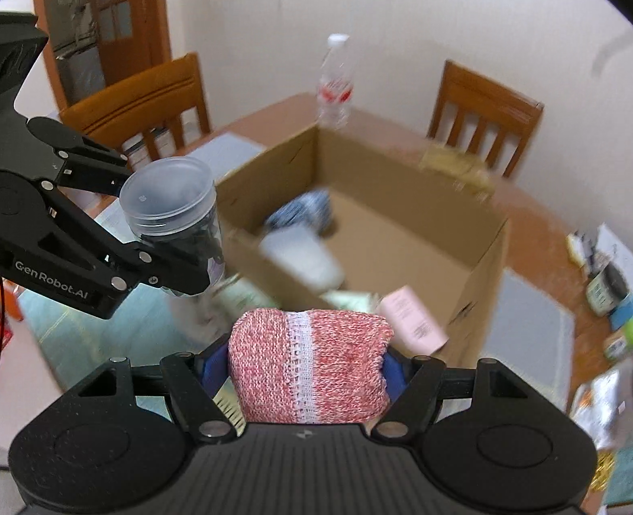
Input: Estimate how far the surface at (84, 314) lies from the surface at (318, 28) in the physical scene. [centimeters] Answer in a sentence.
Output: The actual distance between the surface at (318, 28) and the surface at (84, 314) is close to 131.5 centimeters.
Input: Guess how far the surface at (84, 314) is from the lens. [centimeters] Answer in a sentence.
Output: The estimated depth of the surface at (84, 314) from the camera is 29.1 centimeters.
Input: From where this photo was taken, how far away is the surface at (318, 28) in centimeters? Tell me briefly.
Output: The depth of the surface at (318, 28) is 101.4 centimeters.
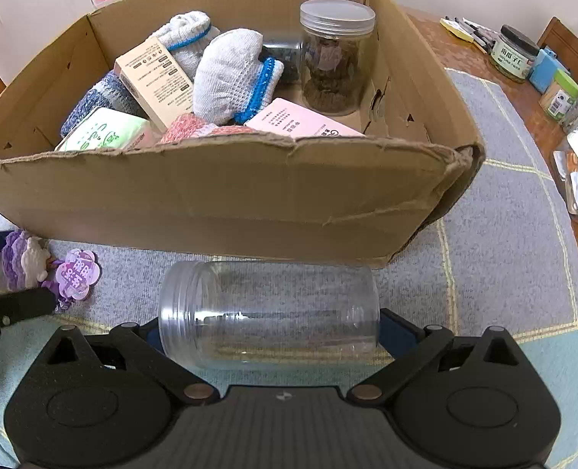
Input: Estimate how far the surface at (477, 97) lies from the surface at (346, 256) in the physical scene. [centimeters] Answer in a sentence.
Output: The actual distance between the surface at (346, 256) and the surface at (477, 97) is close to 27.7 centimeters.
Input: Guess how far the surface at (477, 97) is from the lens. [centimeters] Answer in a sentence.
Output: The estimated depth of the surface at (477, 97) from the camera is 24.8 centimeters.
Input: From where this photo was taken, how far away is the surface at (331, 153) in centimeters? Tell me briefly.
Output: The depth of the surface at (331, 153) is 7.3 centimeters.
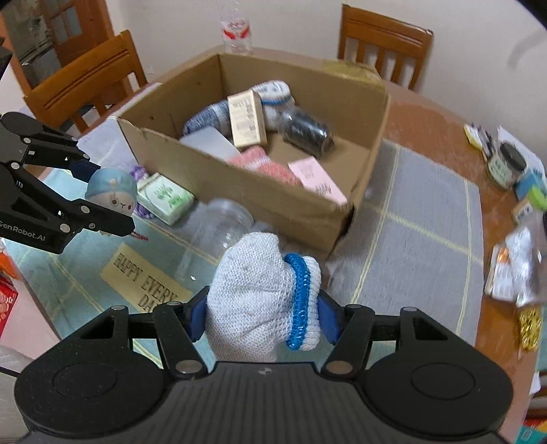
Input: Estimate how far the surface at (162, 111) lies from the surface at (321, 122) in the physical scene. [centimeters] Answer in a sentence.
Output: The actual distance between the surface at (321, 122) and the surface at (162, 111) is close to 22.9 centimeters.
Input: Guess how far the surface at (142, 331) is from the lens. [centimeters] Answer in a sentence.
Output: The estimated depth of the surface at (142, 331) from the camera is 8.4 centimeters.
Input: From where this photo was taken, how far away is the surface at (162, 111) in centimeters? Tell me briefly.
Output: The depth of the surface at (162, 111) is 31.1 centimeters.
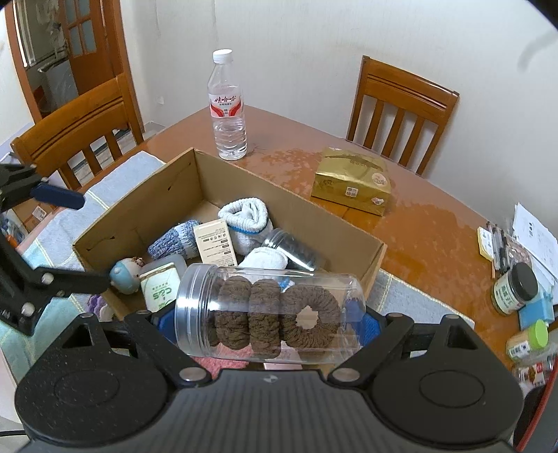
Input: Estimate how far the surface at (309, 145) lies from the surface at (369, 323) in the physical scene. [centimeters] Answer in a sentence.
Output: The actual distance between the surface at (369, 323) and the surface at (309, 145) is close to 49.8 centimeters.
Input: Guess how far the surface at (309, 145) is from the lens. [centimeters] Answer in a sentence.
Output: The estimated depth of the surface at (309, 145) from the camera is 53.8 centimeters.
Input: From where this photo was taken, how far away is the surface at (87, 57) in centimeters? Tell me briefly.
Output: The depth of the surface at (87, 57) is 132.7 centimeters.
